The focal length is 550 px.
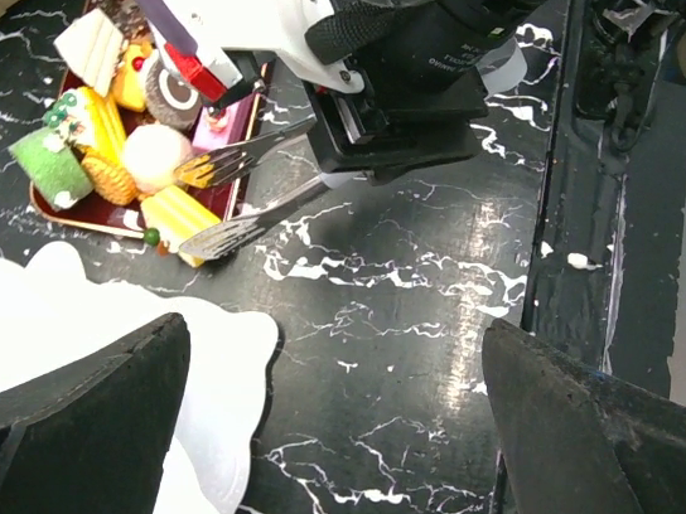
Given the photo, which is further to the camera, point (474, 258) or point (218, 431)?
point (474, 258)

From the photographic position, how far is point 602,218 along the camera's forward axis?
46.7 centimetres

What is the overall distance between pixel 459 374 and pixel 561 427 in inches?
13.98

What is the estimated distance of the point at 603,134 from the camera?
0.48 metres

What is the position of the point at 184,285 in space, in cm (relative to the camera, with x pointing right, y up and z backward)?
(-13.0, -2.3, -44.8)

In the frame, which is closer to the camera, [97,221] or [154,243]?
[154,243]

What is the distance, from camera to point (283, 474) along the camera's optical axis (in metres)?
0.42

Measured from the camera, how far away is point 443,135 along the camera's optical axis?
0.27 meters

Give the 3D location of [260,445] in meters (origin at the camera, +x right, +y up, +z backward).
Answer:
(-0.065, -0.147, -0.426)

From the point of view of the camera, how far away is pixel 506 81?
0.31 meters

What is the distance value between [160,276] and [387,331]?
192 mm

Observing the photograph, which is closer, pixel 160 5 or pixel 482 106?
pixel 160 5

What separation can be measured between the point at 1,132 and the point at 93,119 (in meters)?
0.11

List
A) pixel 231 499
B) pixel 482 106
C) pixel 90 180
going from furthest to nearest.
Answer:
pixel 90 180 → pixel 231 499 → pixel 482 106

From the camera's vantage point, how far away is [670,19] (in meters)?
0.45

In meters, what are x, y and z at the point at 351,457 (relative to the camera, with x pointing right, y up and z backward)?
(0.006, -0.157, -0.425)

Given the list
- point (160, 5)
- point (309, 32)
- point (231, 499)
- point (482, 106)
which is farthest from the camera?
point (231, 499)

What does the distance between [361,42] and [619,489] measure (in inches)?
7.20

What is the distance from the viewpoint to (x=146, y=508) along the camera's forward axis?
0.12 metres

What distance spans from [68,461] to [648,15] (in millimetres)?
519

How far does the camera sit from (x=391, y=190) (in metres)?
0.47

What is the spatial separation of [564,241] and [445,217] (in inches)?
4.06

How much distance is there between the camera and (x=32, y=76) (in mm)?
481
